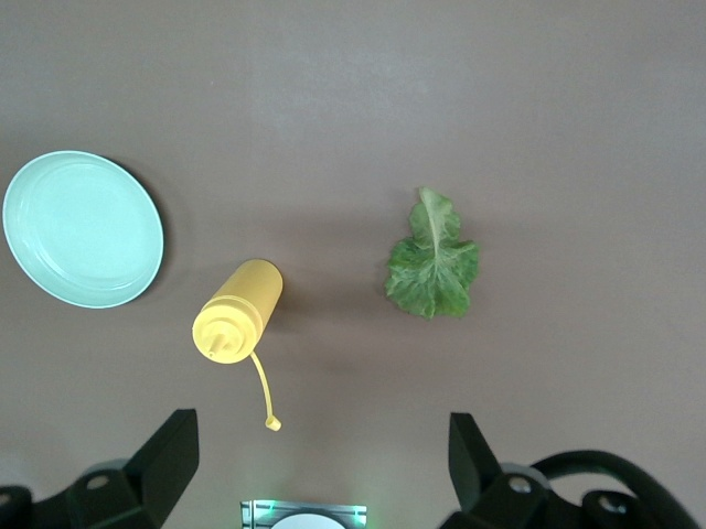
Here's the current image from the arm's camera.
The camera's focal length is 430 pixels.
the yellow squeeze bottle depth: 39.9 cm
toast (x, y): no toast visible
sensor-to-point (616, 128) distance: 49.6 cm
